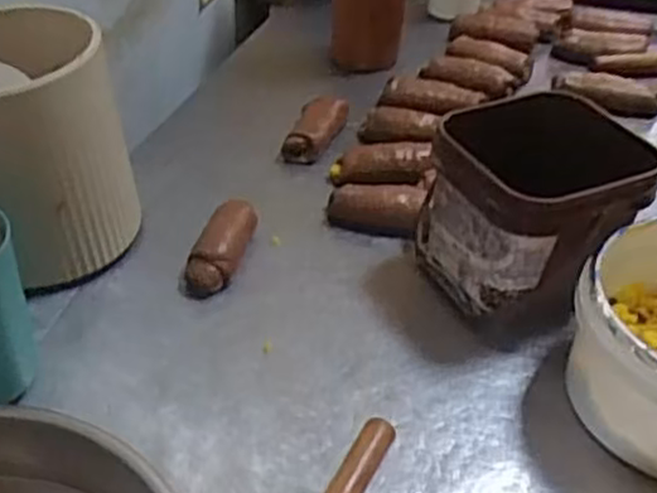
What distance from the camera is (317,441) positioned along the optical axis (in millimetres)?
606

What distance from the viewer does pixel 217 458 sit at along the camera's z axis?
23.07 inches

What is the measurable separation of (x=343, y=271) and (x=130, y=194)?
0.222m

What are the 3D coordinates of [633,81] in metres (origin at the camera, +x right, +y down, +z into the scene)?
(0.364, -0.196, 1.041)

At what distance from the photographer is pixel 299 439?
607 mm

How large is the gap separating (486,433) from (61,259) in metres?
0.407

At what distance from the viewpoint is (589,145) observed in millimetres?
680

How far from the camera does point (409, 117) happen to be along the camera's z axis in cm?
90.7

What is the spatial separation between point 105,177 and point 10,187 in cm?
8.8

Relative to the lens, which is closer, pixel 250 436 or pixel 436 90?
pixel 250 436

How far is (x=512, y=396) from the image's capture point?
25.94 inches

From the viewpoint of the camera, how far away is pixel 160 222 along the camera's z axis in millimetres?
800

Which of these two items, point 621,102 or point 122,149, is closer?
point 122,149

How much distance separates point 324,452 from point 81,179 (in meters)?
0.322

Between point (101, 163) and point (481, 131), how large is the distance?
13.04 inches

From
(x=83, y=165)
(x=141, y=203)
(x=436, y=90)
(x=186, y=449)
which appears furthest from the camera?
(x=436, y=90)

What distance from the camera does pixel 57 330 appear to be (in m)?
0.678

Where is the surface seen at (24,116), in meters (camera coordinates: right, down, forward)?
(-0.248, -0.105, 0.631)

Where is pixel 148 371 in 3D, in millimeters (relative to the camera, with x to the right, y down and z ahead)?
(-155, 107, 656)

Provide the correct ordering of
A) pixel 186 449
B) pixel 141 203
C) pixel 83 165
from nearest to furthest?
pixel 186 449
pixel 83 165
pixel 141 203

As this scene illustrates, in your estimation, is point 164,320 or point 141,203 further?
point 141,203

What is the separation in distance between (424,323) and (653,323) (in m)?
0.185

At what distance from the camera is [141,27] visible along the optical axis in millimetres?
1029
